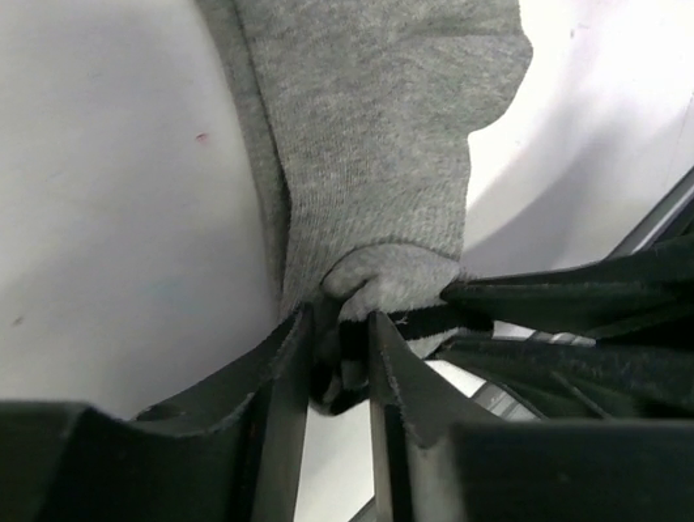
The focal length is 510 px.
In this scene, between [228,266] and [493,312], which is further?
[493,312]

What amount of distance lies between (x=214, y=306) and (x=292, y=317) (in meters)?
0.02

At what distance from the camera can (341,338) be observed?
15.2 cm

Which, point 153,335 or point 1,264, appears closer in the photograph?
point 1,264

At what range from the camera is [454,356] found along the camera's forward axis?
171mm

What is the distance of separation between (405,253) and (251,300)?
0.05m

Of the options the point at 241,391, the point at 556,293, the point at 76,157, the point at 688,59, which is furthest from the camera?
the point at 688,59

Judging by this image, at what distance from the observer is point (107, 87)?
0.352 ft

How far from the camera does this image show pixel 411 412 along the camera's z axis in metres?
0.08

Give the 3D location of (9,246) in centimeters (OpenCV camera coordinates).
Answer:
(-6.8, -0.3, 10.3)

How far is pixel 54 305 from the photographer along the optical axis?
0.365 feet

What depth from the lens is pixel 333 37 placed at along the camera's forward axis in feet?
0.44

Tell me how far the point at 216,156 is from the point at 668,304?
0.493 ft

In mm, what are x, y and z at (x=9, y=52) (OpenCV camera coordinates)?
(-63, -39, 95)

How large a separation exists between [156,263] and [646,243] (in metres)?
0.33

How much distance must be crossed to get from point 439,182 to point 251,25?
0.08 meters

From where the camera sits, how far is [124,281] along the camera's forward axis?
12.0 centimetres

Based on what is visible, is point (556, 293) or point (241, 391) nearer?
point (241, 391)

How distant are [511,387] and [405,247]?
66 mm

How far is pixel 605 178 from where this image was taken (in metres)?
0.28

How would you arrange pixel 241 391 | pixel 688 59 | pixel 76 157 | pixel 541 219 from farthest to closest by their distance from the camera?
pixel 688 59 > pixel 541 219 > pixel 76 157 > pixel 241 391

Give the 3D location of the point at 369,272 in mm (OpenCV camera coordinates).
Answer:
(7, 4, 152)

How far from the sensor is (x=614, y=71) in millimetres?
253
